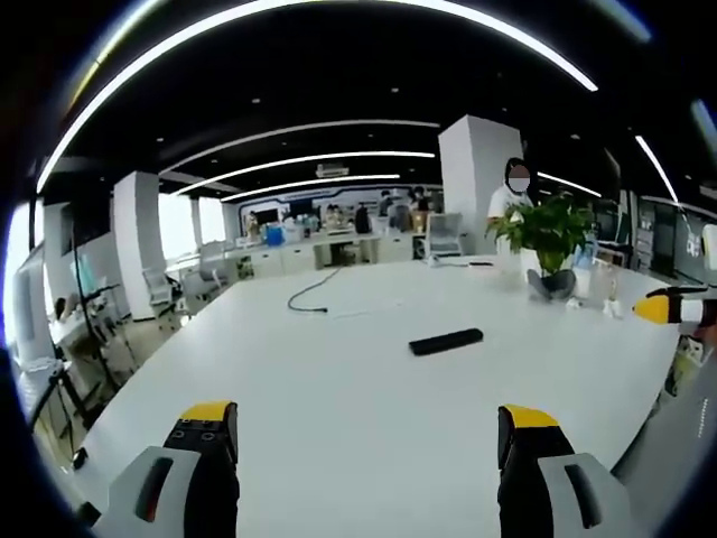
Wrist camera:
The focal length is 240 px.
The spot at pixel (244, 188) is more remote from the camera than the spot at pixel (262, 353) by 4.21 meters.
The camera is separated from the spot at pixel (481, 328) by 0.47 meters.
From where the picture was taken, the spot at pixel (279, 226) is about 3.29 meters away.
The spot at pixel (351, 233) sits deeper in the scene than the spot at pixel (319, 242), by 0.82 meters.
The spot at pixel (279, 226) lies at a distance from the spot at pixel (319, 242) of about 0.86 meters.
